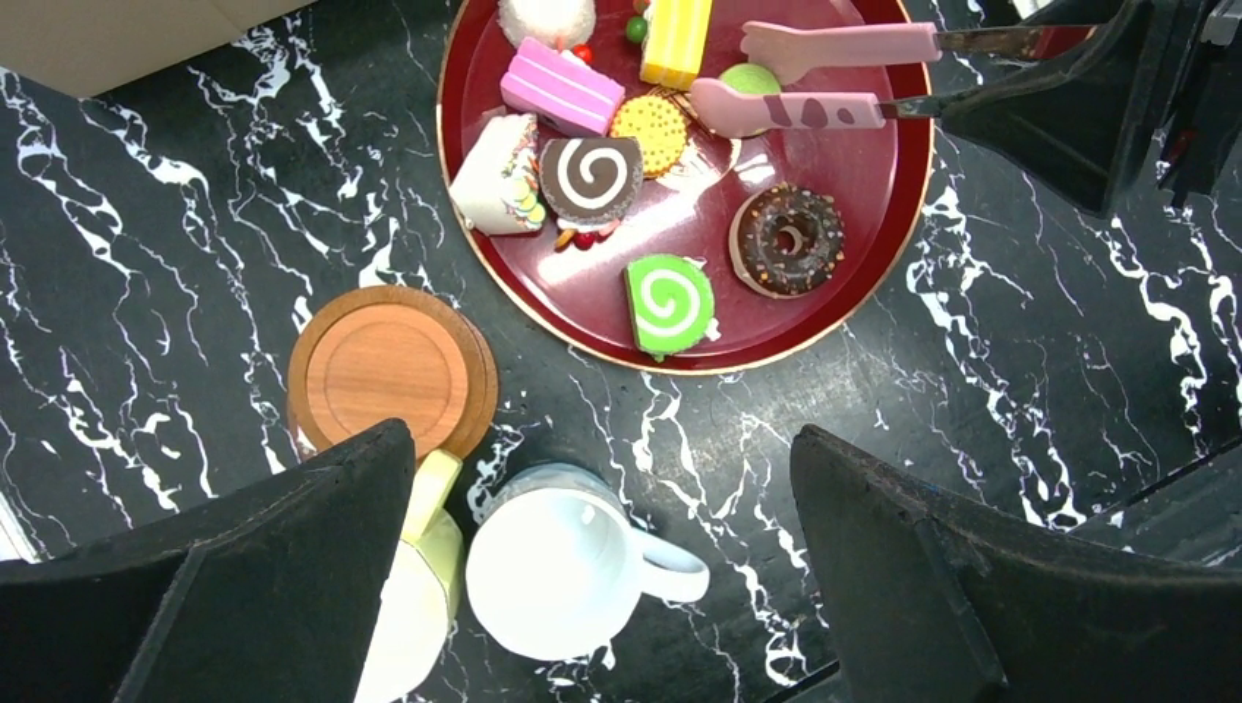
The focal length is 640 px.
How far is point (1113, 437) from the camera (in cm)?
43.3
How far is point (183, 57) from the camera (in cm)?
36.4
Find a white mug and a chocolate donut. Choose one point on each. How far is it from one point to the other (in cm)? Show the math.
White mug: at (563, 567), depth ≈ 32.7 cm
Chocolate donut: at (782, 270), depth ≈ 37.4 cm
Difference in the image plane ≈ 20.4 cm
Depth difference = 37.4 - 32.7 = 4.7 cm
Straight-line distance = √(difference in the image plane² + depth difference²) = √(20.4² + 4.7²) = 20.9 cm
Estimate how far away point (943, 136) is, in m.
0.417
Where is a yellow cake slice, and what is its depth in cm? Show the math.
Location: (674, 54)
Opposite edges: (648, 36), (703, 46)
Span in pixels = √((703 - 648)² + (46 - 36)²) = 56 px
True span ≈ 3.3 cm
Distance = focal length · true span / span in pixels = 640 · 3.3 / 56 = 37.7 cm
